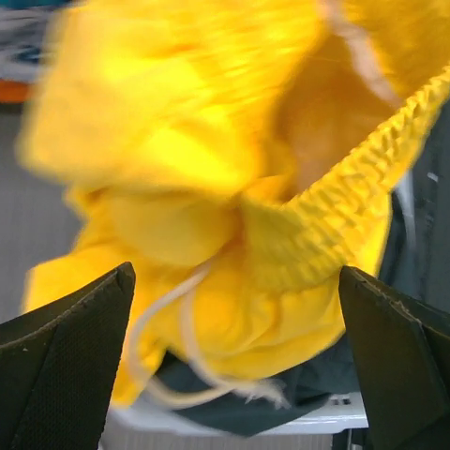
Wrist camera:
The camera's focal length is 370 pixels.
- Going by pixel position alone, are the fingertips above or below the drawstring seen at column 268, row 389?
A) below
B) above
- B
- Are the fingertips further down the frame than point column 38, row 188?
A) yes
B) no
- A
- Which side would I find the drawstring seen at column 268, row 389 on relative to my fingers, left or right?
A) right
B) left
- A
